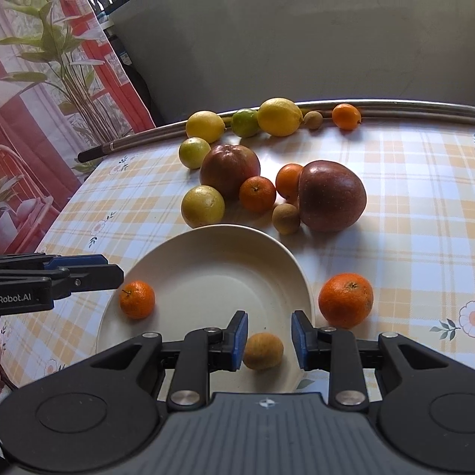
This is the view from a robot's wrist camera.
Which is it for the white plate at column 207, row 273 to reach the small brown round fruit at column 263, row 351: farther from the camera, or closer to it?
A) closer B) farther
A
Is the orange at column 347, row 295 to the left or right of the white plate at column 207, row 273 in the image?
A) right B) left
A
i want the small brown round fruit at column 263, row 351 where the orange at column 347, row 295 is. how far left/right, up/down and forward/back in camera terms?
A) right: 55 millimeters; down: 31 millimeters; forward: 17 millimeters B) left: 55 millimeters; down: 31 millimeters; forward: 17 millimeters C) left: 55 millimeters; up: 31 millimeters; forward: 17 millimeters D) right: 55 millimeters; up: 31 millimeters; forward: 17 millimeters
D
Fingers open to 22 millimeters. Is the orange at column 347, row 295 narrow enough for them?
A) Yes B) No
B
